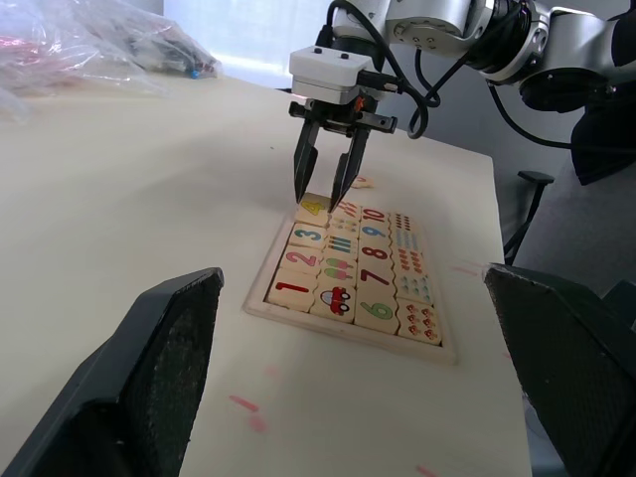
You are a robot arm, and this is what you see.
**Question:** Could you figure out which of the spot at (596, 297) and the spot at (96, 71) is farther away?
A. the spot at (596, 297) B. the spot at (96, 71)
**Answer:** B

**Question:** What is the depth value of the spot at (321, 322)?
A. 46.3 cm B. 22.9 cm C. 188.9 cm D. 93.5 cm
**Answer:** B

**Question:** What's the range from the camera to the spot at (277, 281)?
A. 15.6 cm B. 25.2 cm C. 9.7 cm
**Answer:** B

**Question:** Depth reading at the spot at (359, 83)?
A. 52.6 cm B. 100.0 cm C. 14.5 cm D. 27.7 cm
**Answer:** D

**Question:** Looking at this photo, what's the depth of the spot at (335, 284)?
A. 38.3 cm B. 26.6 cm C. 18.5 cm
**Answer:** B

**Question:** Camera-to-spot at (17, 68) range?
A. 74.3 cm B. 43.6 cm
**Answer:** B

**Question:** For the log: distance between the spot at (359, 83) and the spot at (321, 322)?
A. 30.6 cm B. 16.7 cm
**Answer:** B

**Question:** Give an estimate of the distance between the spot at (17, 68) and the spot at (335, 284).
A. 44.8 cm B. 94.8 cm
**Answer:** A

